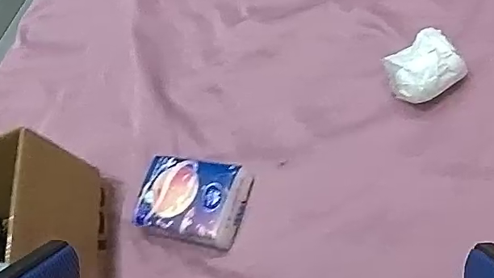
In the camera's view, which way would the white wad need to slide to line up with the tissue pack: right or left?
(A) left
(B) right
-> A
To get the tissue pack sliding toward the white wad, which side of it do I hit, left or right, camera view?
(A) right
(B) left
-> B
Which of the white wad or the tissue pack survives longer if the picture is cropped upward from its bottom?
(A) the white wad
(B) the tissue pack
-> A
